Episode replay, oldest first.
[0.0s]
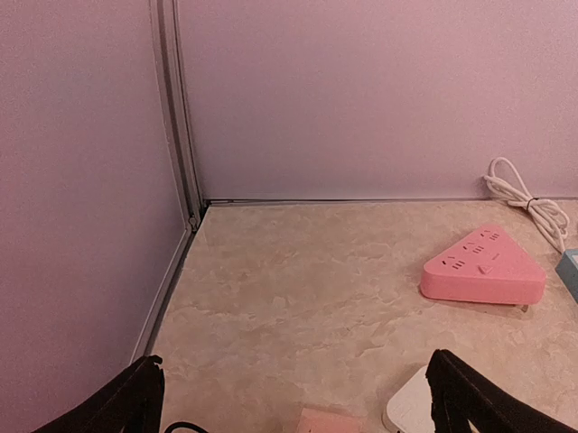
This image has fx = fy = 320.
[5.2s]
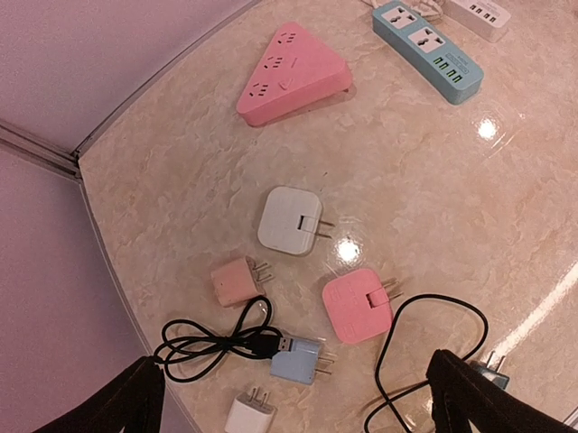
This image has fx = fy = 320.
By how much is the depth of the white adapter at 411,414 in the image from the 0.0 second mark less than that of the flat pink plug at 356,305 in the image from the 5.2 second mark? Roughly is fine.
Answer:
10 centimeters
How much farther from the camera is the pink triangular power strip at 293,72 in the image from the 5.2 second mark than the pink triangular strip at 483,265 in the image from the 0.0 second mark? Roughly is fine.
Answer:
5 centimeters
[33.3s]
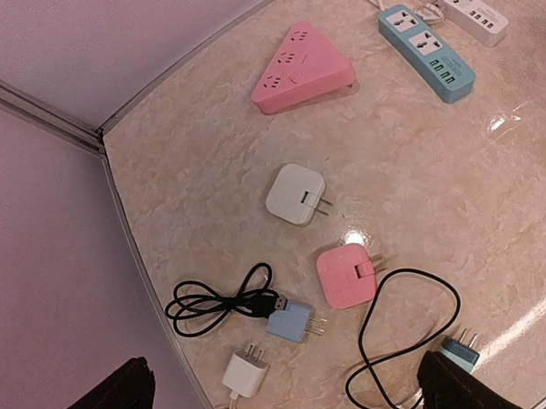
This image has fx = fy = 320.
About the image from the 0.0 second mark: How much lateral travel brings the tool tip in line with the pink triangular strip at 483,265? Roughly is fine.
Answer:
right 19 centimeters
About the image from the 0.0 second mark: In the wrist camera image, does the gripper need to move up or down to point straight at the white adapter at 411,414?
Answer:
down
